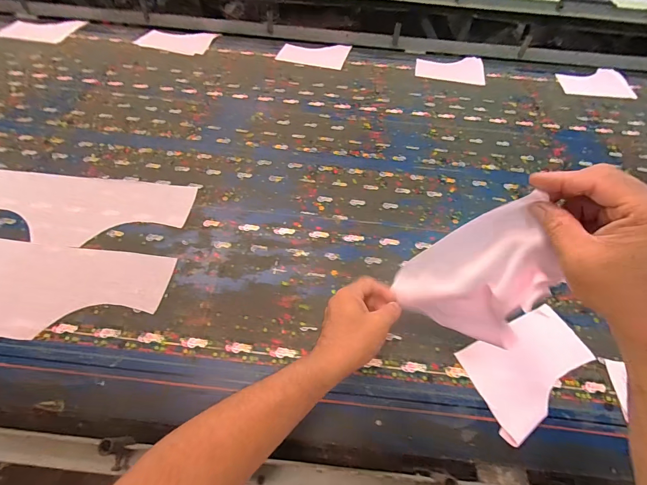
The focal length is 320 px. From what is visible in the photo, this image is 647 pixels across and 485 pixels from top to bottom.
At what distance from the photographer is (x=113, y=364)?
54.1 centimetres

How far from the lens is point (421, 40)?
1.257 meters

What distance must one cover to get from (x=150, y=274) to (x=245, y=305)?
20.0 centimetres

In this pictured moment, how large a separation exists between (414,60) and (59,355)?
1.304 meters

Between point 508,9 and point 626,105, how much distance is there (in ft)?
3.223

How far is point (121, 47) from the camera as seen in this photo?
1.154 m

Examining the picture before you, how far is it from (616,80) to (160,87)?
5.005 feet

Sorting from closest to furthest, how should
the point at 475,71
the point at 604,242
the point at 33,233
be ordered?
the point at 604,242, the point at 33,233, the point at 475,71

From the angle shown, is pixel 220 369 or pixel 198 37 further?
pixel 198 37

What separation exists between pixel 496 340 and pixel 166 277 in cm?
56.9

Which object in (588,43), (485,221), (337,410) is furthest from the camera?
(588,43)

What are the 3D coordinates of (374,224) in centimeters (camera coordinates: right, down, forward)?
(11.4, -4.0, 71.8)

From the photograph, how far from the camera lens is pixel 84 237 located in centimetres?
67.1

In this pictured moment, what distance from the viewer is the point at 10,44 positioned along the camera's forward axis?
1.149 metres

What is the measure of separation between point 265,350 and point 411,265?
30.3cm

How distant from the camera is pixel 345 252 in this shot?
0.671 m

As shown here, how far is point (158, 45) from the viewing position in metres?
1.163

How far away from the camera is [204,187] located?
0.764 m

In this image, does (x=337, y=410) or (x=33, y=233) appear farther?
(x=33, y=233)

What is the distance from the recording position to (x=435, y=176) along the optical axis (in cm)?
80.8

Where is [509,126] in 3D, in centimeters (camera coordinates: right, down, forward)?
(54.6, -34.1, 94.4)

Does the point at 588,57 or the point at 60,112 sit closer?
the point at 60,112

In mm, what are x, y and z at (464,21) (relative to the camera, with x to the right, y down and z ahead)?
(745, -1169, 1694)
